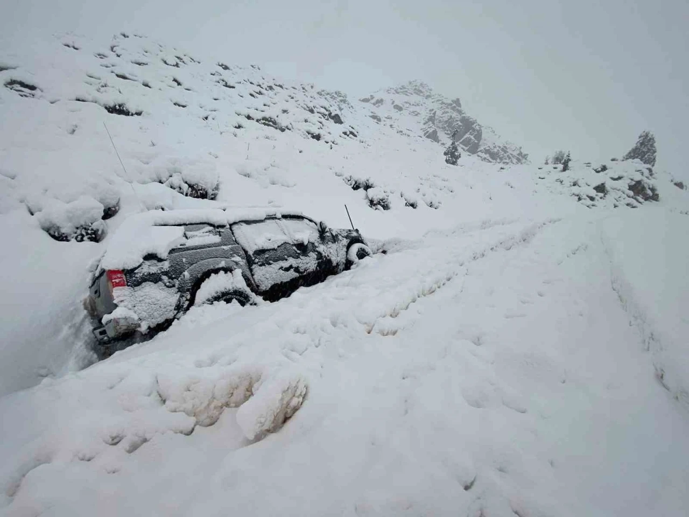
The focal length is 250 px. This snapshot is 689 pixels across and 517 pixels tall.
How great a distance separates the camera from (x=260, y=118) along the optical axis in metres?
14.6

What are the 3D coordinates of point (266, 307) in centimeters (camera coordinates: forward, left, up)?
(334, 103, -65)

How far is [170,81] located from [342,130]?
11.4 metres

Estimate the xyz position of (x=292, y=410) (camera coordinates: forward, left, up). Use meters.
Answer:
(1.85, 0.38, -1.11)

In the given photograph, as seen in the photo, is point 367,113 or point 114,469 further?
point 367,113

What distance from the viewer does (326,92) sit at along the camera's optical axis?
4250cm

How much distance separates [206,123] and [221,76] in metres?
10.3

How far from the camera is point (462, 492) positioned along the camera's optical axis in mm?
1405

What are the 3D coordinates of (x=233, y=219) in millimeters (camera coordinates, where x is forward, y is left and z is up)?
(3656, 1597, 563)

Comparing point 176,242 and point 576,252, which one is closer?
point 176,242

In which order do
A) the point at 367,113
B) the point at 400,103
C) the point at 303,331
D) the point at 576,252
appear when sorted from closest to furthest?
the point at 303,331, the point at 576,252, the point at 367,113, the point at 400,103

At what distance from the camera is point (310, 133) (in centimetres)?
1602

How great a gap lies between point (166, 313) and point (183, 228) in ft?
3.40

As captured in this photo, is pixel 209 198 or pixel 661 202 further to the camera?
pixel 661 202

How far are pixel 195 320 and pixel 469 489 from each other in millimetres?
2928

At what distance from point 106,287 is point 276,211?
237 centimetres

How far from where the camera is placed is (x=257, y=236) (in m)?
3.80

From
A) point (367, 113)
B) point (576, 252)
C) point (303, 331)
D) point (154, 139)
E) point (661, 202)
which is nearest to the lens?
point (303, 331)

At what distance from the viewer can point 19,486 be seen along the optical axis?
4.08 ft

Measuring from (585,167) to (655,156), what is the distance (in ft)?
55.1

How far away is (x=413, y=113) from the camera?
57.2 meters

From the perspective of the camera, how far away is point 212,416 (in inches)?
70.5

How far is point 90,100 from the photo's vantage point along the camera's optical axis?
9148 millimetres
